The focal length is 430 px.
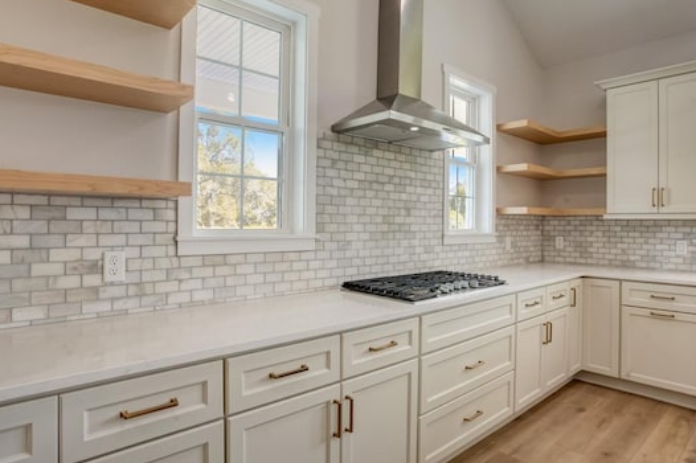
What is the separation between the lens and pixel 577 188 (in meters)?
4.14

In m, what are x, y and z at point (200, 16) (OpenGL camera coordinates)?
(-0.73, 1.07, -2.18)

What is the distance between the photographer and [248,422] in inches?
57.7

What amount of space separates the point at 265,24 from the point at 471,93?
198cm

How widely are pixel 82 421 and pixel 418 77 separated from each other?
96.6 inches

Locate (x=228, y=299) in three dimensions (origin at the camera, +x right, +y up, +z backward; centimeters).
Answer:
(-57, -33, -211)

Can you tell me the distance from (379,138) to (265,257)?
1046 millimetres

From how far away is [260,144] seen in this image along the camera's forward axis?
2.39m

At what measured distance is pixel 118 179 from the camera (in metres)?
1.55

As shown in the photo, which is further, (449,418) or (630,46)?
(630,46)

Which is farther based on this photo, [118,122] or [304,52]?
[304,52]

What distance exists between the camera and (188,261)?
2.00 metres

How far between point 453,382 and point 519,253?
2.25 meters

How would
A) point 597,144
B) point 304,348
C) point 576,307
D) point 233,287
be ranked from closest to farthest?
point 304,348 → point 233,287 → point 576,307 → point 597,144

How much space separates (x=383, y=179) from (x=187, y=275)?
1.37m

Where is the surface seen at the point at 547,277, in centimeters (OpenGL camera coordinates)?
(148, -34, -312)

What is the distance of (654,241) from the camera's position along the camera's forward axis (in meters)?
3.63

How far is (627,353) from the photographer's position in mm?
3208

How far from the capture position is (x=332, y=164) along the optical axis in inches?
100

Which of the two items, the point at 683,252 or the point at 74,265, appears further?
the point at 683,252

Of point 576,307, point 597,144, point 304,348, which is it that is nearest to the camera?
point 304,348

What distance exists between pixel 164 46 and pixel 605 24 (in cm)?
364

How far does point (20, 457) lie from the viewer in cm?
110
